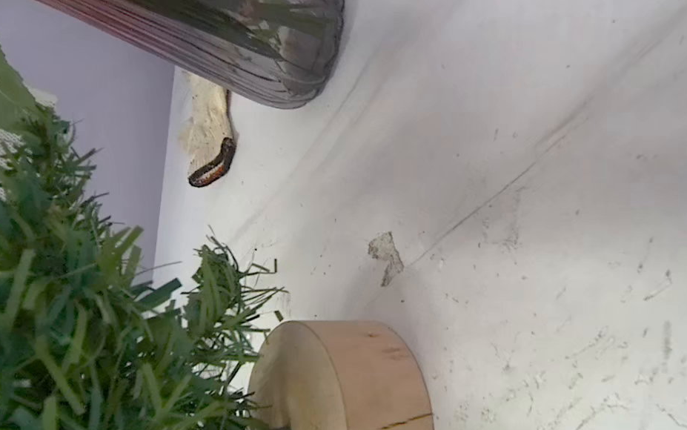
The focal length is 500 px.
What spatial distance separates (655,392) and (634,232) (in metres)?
0.05

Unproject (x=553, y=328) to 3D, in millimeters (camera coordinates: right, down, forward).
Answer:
(82, 41, 182)

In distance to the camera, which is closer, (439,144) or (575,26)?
(575,26)

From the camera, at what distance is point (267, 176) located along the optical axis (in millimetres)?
430

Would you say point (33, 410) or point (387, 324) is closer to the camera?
point (33, 410)

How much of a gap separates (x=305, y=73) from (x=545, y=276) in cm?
22.0

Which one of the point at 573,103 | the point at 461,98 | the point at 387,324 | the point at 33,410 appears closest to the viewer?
the point at 33,410

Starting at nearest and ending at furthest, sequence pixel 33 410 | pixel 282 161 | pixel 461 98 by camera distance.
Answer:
pixel 33 410
pixel 461 98
pixel 282 161

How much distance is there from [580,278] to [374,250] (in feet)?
0.44

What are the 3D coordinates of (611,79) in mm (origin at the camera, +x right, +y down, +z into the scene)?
(100, -47, 175)

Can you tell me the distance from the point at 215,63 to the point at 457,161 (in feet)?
0.59

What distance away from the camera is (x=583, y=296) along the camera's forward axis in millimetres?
173

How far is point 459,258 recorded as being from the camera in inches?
9.02

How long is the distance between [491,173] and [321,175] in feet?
0.52

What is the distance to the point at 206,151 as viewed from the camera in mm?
533

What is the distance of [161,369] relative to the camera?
13.9 centimetres

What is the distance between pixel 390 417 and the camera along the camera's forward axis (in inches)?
8.57

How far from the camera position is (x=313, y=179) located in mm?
361

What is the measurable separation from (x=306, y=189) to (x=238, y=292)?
6.01 inches

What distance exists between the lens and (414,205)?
263 mm

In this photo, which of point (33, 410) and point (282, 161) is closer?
point (33, 410)

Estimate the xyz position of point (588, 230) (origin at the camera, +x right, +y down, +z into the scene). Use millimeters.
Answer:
(92, 5, 175)

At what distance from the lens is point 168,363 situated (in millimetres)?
142
